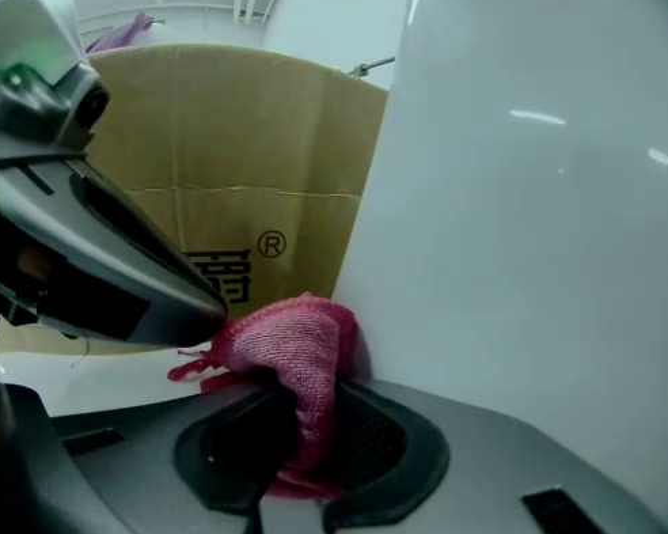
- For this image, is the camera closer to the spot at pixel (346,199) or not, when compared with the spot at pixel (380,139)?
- No.
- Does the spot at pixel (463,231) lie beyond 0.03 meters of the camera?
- Yes.
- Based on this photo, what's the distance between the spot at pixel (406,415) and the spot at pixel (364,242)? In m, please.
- 0.082 meters.
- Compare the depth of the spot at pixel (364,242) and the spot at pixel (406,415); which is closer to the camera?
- The spot at pixel (406,415).
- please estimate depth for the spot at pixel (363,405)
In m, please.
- 0.071 meters.
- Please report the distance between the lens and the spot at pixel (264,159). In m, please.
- 0.175 meters.
